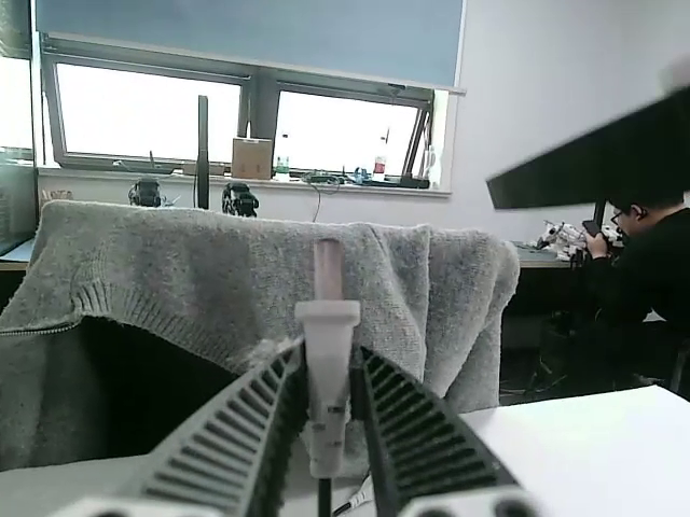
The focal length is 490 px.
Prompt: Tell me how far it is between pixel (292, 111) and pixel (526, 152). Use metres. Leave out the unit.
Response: 1.4

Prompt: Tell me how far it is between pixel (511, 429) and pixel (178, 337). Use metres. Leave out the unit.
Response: 0.4

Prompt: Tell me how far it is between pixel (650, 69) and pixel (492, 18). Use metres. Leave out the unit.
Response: 1.0

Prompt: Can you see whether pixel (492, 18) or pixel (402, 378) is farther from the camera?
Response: pixel (492, 18)

